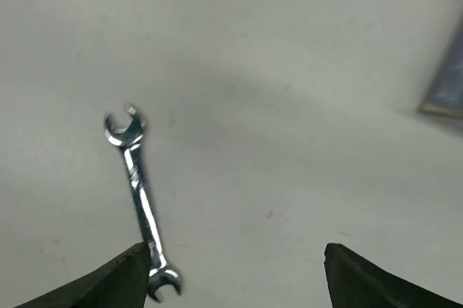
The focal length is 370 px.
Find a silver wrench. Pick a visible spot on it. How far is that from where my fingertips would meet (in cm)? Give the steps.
Where the fingertips would meet: pixel (237, 253), depth ≈ 14.9 cm
Silver wrench: pixel (142, 202), depth ≈ 27.2 cm
Forward = object depth − fingertip depth = 27.2 − 14.9 = 12.3 cm
Right of the fingertips ≈ -7.2 cm
Down from the fingertips ≈ -1.8 cm
Distance = √(forward² + right² + down²) = √(12.3² + (-7.2)² + (-1.8)²) = 14.4 cm
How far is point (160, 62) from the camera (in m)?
0.24
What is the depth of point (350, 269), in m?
0.12
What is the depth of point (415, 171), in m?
0.27
